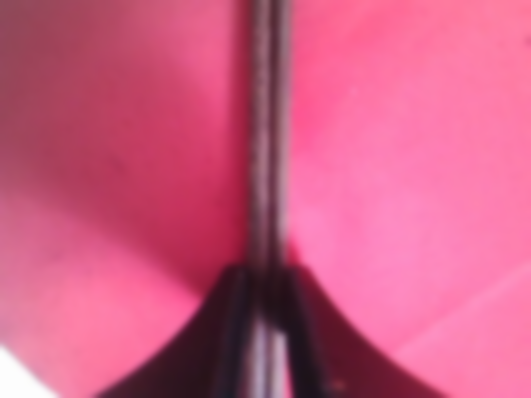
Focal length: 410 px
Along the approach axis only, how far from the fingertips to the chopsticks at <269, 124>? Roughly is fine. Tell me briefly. Around 11 mm to go.
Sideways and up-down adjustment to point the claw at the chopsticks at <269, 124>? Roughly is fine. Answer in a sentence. I'd say 2 mm right and 47 mm up.
